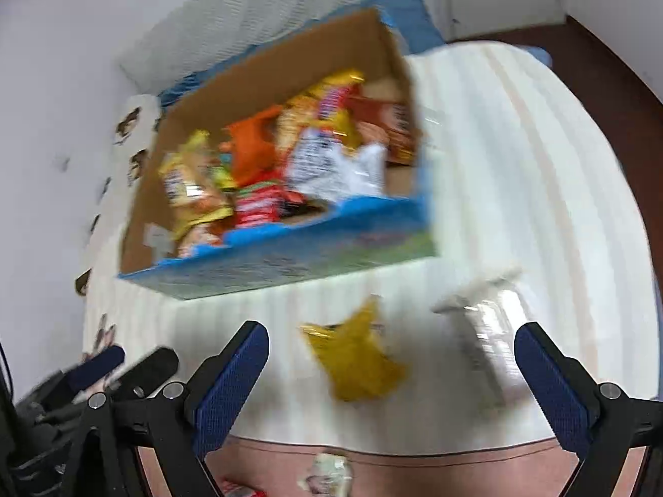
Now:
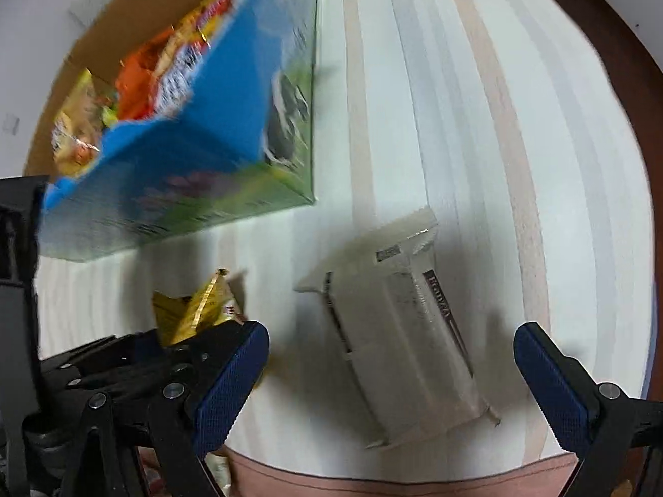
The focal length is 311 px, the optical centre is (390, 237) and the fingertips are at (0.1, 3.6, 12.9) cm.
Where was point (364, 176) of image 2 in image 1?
[471, 238]
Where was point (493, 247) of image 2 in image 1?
[555, 283]
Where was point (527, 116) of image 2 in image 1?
[568, 196]
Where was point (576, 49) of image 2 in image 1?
[595, 142]
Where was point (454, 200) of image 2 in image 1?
[529, 253]
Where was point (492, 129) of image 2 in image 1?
[548, 206]
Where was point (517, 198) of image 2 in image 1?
[566, 248]
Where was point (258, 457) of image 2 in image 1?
[384, 449]
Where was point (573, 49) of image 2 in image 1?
[593, 143]
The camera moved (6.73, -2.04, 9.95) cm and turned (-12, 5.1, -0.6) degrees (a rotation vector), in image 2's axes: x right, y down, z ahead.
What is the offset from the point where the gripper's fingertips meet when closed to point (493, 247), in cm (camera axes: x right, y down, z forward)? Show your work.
Match in image 1: (555, 283)
Lens distortion: too large to triangulate
Estimated depth ≈ 16.1 cm
Right of the camera ≈ 5.6 cm
Down from the camera ≈ 0.5 cm
From the fingertips = (right, down, depth) - fingertips = (5.6, 0.5, 16.1) - (0.1, 3.6, 12.9) = (5.5, -3.1, 3.2) cm
Would the fingertips close on that exact spot? no
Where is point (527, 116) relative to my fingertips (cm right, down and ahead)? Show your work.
Match in image 1: (568, 196)
Lens distortion: too large to triangulate
Estimated depth ≈ 16.5 cm
Right of the camera ≈ 8.4 cm
Down from the camera ≈ -7.4 cm
From the fingertips = (right, down, depth) - fingertips = (8.4, -7.4, 16.5) - (0.1, 3.6, 12.9) = (8.3, -11.0, 3.6) cm
Would the fingertips close on that exact spot? no
